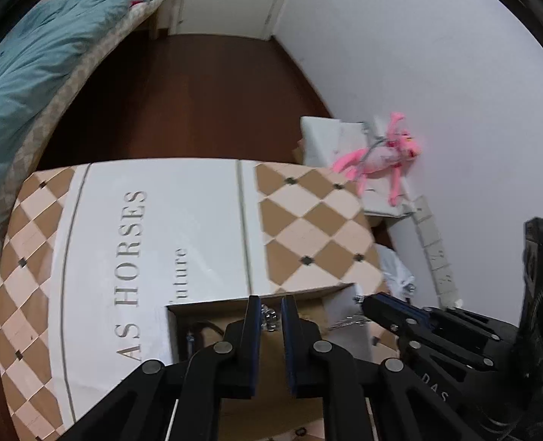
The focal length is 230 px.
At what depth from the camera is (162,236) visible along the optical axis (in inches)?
9.61

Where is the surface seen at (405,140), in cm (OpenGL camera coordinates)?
(44.9, 27.9, -65.8)

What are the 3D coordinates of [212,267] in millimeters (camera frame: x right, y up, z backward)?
(-65, -51, -246)

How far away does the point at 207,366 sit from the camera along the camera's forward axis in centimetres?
6.0

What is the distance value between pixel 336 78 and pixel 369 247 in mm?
1107

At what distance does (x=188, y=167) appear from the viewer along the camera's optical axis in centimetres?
29.9

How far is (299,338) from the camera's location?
79 millimetres

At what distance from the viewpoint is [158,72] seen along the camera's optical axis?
1.09 meters

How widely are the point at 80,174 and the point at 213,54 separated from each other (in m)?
1.63

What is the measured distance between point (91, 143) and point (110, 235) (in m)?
0.88

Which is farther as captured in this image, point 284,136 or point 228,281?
point 284,136

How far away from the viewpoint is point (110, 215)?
0.768 feet

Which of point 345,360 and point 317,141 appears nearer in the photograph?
point 345,360

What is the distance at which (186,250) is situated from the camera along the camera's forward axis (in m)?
0.25

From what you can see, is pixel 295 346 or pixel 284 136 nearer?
pixel 295 346

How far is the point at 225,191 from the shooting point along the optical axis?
296 millimetres

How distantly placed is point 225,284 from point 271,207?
0.12m
